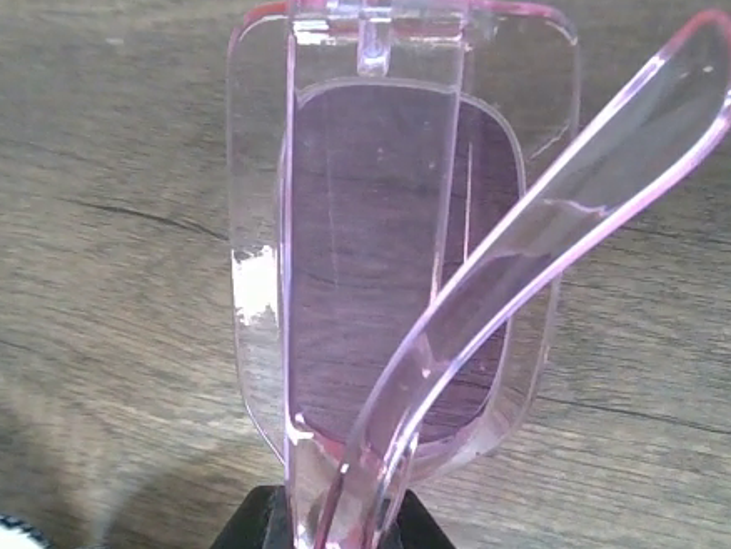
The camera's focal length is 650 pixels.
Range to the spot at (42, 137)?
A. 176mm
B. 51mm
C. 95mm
A. 176mm

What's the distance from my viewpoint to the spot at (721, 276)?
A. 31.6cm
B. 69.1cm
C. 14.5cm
C. 14.5cm

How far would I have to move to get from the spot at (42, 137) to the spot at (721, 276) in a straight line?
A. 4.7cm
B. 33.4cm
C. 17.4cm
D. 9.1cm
C. 17.4cm

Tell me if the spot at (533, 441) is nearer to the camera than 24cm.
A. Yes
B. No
A. Yes

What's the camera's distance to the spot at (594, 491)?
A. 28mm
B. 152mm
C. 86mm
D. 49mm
B. 152mm

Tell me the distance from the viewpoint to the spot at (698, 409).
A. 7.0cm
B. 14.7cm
B. 14.7cm

